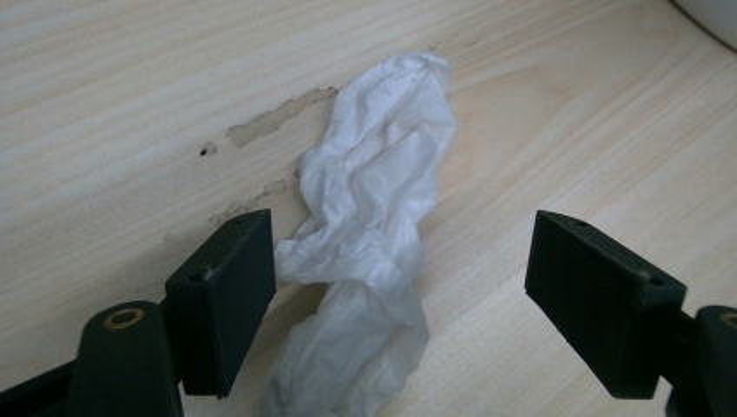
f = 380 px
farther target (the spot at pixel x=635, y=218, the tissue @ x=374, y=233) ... The spot at pixel x=635, y=218.
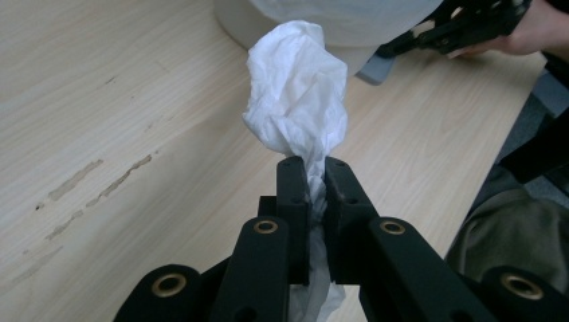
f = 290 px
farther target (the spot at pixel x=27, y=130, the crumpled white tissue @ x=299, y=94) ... The spot at pixel x=27, y=130.
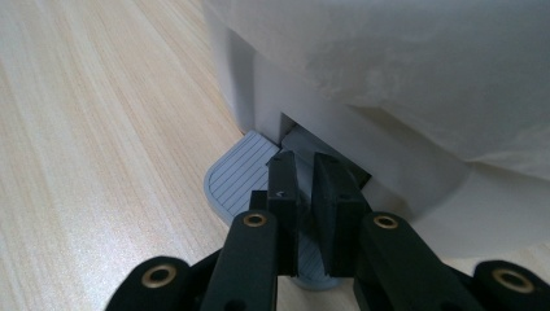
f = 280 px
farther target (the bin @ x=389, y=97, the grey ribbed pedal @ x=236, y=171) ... The grey ribbed pedal.
